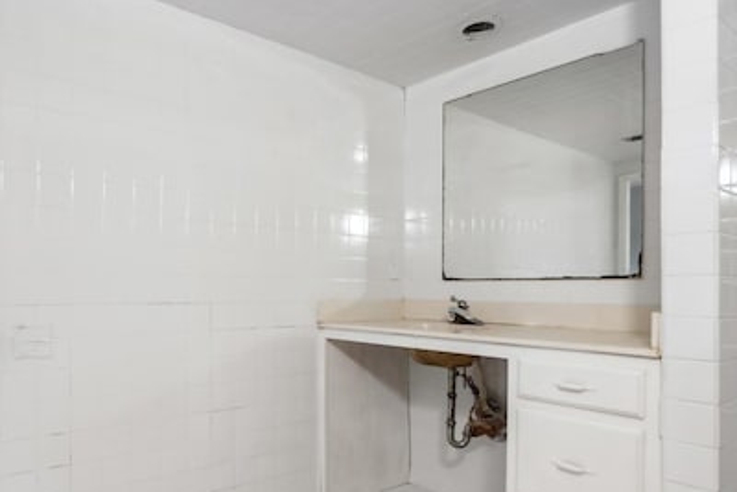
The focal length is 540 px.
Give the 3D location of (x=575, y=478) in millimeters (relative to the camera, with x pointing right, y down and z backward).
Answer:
(604, 692, -1638)

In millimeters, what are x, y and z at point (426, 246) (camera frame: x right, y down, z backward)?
(291, 8, -2913)

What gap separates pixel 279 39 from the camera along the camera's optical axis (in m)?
2.42

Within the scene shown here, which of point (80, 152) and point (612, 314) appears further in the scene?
point (612, 314)

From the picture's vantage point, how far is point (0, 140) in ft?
5.23

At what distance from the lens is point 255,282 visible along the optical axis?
88.7 inches

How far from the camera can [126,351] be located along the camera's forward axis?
1.82 meters

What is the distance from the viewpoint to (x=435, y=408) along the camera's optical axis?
110 inches

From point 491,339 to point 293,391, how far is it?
0.98 m

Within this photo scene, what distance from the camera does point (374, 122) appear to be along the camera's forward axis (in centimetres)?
288

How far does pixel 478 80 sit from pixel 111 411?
2.22 meters

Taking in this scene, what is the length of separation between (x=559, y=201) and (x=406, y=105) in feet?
3.37

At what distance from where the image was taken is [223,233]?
7.06 ft

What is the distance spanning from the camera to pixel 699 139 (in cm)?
151

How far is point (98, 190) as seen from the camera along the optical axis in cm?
180

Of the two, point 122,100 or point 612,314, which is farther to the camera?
point 612,314

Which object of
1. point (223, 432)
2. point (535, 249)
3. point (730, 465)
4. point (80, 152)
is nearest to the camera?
point (730, 465)

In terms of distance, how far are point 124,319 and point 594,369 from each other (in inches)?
60.8

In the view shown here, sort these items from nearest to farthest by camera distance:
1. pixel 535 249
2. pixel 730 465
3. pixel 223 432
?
pixel 730 465 < pixel 223 432 < pixel 535 249

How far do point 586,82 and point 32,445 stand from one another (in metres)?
2.52

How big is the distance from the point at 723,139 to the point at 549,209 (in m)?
0.99

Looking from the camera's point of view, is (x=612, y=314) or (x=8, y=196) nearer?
(x=8, y=196)

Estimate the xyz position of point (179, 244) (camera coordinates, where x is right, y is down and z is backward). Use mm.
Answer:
(-738, -7, -2009)
